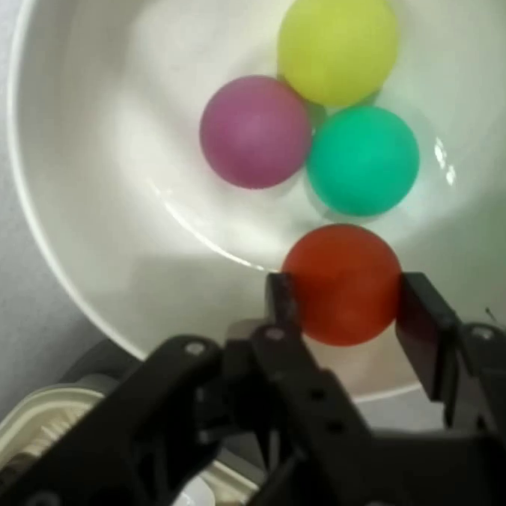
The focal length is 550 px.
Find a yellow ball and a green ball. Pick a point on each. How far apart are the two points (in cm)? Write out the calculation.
Yellow ball: pixel (340, 24), depth ≈ 16.6 cm
Green ball: pixel (364, 155), depth ≈ 18.1 cm
Gap in the image plane ≈ 3.9 cm
Depth gap = 18.1 − 16.6 = 1.5 cm
Total distance = √(gap in the image plane² + depth gap²) = √(3.9² + 1.5²) = 4.2 cm
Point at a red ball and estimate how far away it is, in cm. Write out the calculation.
Position in the image: (340, 265)
Opposite edges: (326, 226), (366, 340)
Apparent size = √((366 − 326)² + (340 − 226)²) = 121 px
Real size ≈ 3.8 cm
Distance from the camera = focal length × real size ÷ apparent size = 550 × 3.8 ÷ 121 = 17.3 cm
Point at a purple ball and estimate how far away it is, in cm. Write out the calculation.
Position in the image: (254, 125)
Opposite edges: (239, 79), (271, 186)
Apparent size = √((271 − 239)² + (186 − 79)²) = 112 px
Real size ≈ 3.8 cm
Distance from the camera = focal length × real size ÷ apparent size = 550 × 3.8 ÷ 112 = 18.7 cm
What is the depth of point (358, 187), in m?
0.184
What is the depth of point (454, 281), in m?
0.206
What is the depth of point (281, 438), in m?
0.102
